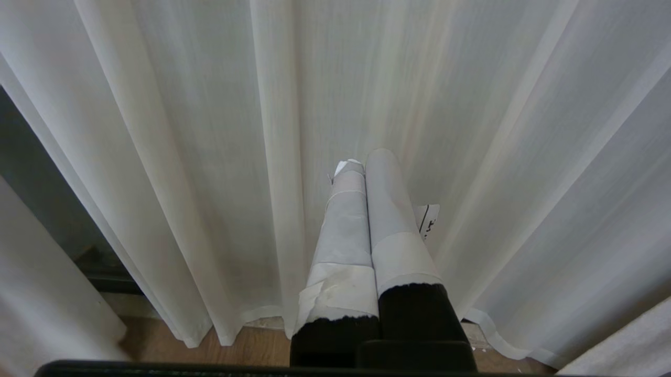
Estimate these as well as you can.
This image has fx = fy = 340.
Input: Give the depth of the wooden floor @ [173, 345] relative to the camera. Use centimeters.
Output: 98.0 centimeters
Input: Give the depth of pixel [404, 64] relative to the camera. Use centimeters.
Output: 45.8 centimeters
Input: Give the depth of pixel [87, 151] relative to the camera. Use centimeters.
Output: 51.4 centimeters
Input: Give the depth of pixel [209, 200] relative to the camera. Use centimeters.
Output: 63.2 centimeters
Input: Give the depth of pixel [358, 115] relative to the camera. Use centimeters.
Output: 52.1 centimeters
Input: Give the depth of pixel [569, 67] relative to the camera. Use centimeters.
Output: 44.3 centimeters
